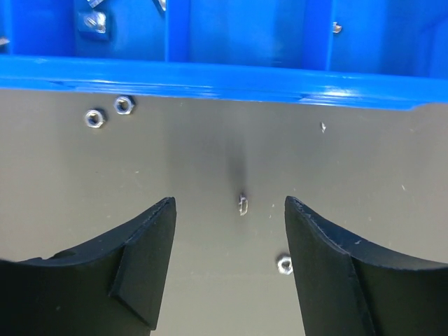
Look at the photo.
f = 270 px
[request] What are the coordinates, in mm, of the small nut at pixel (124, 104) in a camera-centered frame with axes x right, y down, z forward?
[reply] -76, -47, 202
